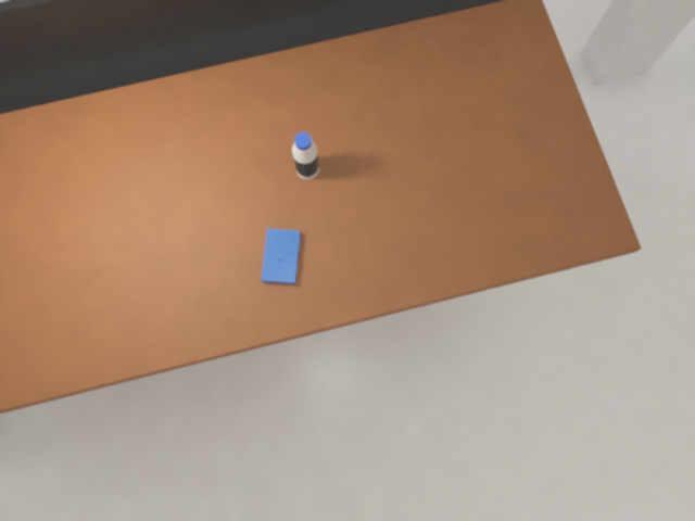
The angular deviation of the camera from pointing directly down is 15°.
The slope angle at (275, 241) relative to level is 0°.
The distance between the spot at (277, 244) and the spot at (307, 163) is 165 millimeters.
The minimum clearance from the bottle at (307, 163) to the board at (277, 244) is 111 millimeters.
